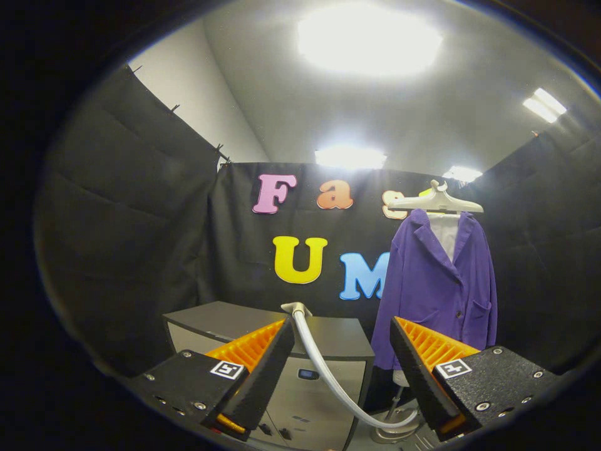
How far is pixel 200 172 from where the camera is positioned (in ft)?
3.798

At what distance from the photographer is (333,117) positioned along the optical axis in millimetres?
2250

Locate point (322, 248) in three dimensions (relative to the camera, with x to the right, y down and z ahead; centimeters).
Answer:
(12.3, 14.7, 114.3)

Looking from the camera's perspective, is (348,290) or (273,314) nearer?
(273,314)

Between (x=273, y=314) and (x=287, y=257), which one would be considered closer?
(x=273, y=314)

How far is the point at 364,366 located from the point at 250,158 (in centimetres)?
266.3

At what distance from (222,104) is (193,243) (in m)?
1.571

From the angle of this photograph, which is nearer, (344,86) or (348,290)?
(348,290)

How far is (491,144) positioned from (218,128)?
361.2 cm

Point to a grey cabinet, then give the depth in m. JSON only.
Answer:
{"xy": [335, 338], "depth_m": 0.443}

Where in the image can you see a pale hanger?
[436,202]

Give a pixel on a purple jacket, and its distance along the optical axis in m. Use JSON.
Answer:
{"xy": [441, 282], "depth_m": 0.493}

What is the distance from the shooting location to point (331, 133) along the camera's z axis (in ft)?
8.535

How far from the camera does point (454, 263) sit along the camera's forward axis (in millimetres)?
492

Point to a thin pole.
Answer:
(398, 395)

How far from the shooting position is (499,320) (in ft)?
1.822

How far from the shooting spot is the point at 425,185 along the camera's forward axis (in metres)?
1.290

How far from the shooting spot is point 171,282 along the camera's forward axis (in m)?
0.844

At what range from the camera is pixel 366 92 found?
173.3 cm

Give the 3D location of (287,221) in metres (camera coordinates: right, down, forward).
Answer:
(-0.078, -0.028, 1.222)

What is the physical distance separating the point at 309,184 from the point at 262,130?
1.817m
